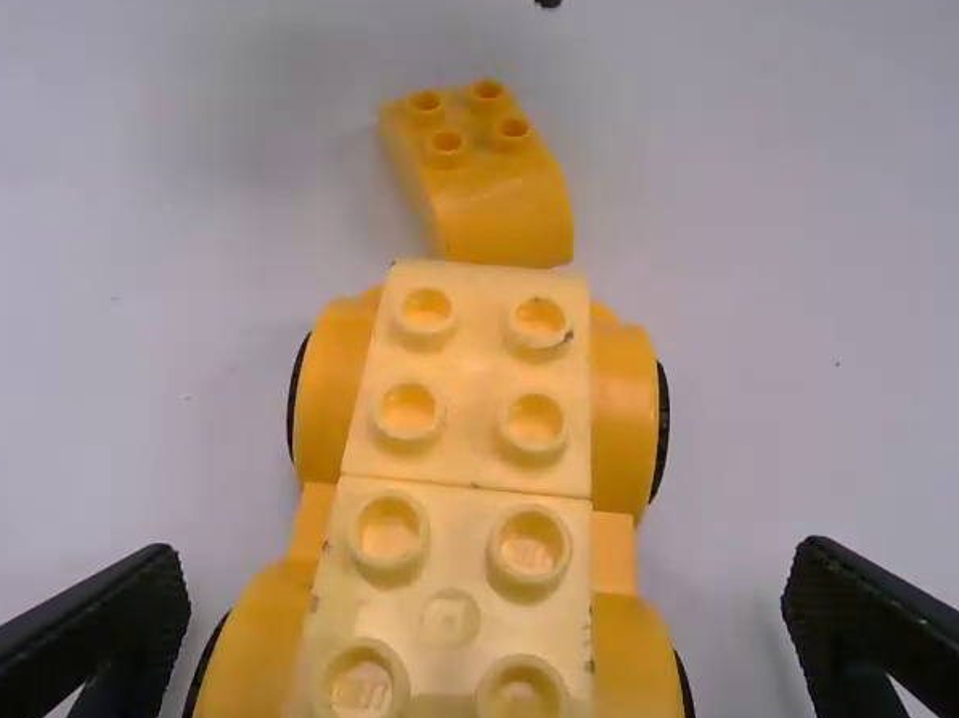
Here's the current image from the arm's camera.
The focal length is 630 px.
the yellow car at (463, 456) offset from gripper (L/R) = 3 millimeters left
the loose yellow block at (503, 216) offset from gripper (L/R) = 4 millimeters right
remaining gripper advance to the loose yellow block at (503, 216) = 67 millimeters
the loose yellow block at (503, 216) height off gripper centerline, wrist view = 38 millimeters up
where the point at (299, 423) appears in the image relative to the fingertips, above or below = above
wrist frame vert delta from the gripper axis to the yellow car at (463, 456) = 26 millimeters up
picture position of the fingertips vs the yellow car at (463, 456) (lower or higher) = lower
